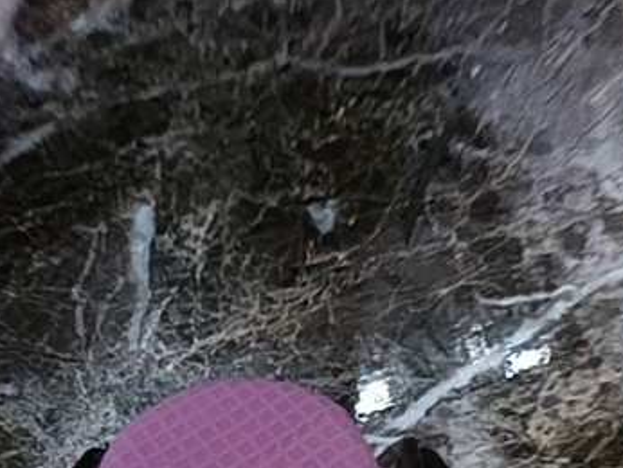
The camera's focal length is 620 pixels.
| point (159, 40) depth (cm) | 14.0 |
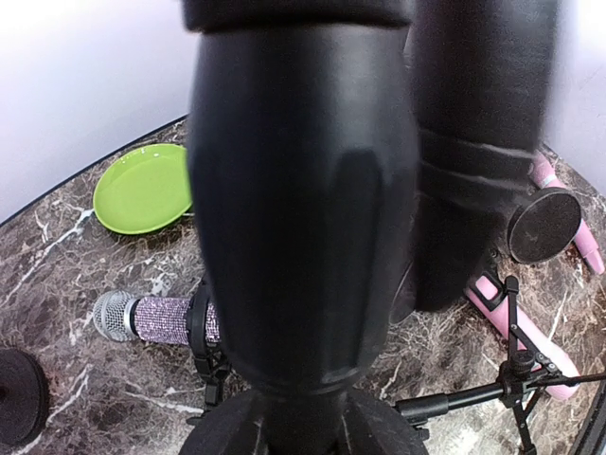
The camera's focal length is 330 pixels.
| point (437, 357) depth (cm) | 28.8 |
